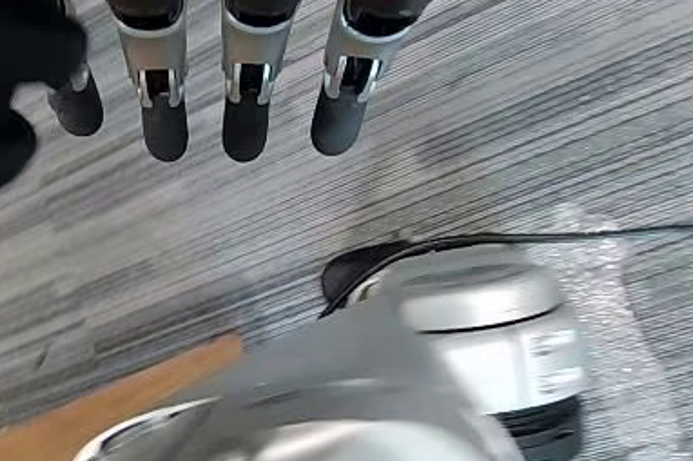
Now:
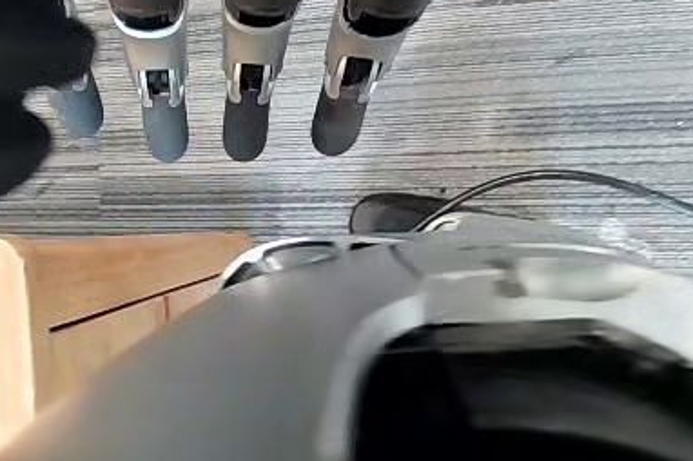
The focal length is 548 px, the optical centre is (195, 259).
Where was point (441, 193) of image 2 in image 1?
[395, 236]
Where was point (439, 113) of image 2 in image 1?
[363, 167]
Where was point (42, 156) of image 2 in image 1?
on the gripper
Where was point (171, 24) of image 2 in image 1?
on the gripper
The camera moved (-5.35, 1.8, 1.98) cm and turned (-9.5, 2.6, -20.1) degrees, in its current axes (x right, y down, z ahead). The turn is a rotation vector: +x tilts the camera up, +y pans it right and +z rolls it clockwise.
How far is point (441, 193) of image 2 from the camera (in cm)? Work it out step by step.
Same point in image 1: (395, 236)
Lens distortion: small
With the camera's turn undone = (395, 236) rotated by (9.5, -2.6, 20.1) degrees = (381, 213)
Disparity in x = 381 − 441 = -60 px
Pixels from centre = 381 − 195 = 186 px
Depth = (focal length × move right − pixels from centre × move ahead) / disparity = (548 × (-5.35) − 186 × 1.98) / (-60) = (-2931.8 − 368.28) / (-60) = -3300.08 / (-60) = 55.0 cm
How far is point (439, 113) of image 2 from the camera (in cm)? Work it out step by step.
Same point in image 1: (363, 167)
Lens distortion: small
With the camera's turn undone = (363, 167) rotated by (9.5, -2.6, 20.1) degrees = (379, 136)
Disparity in x = 379 − 439 = -60 px
Pixels from centre = 379 − 195 = 184 px
Depth = (focal length × move right − pixels from centre × move ahead) / disparity = (548 × (-5.35) − 184 × 1.98) / (-60) = (-2931.8 − 364.32) / (-60) = -3296.12 / (-60) = 54.9 cm
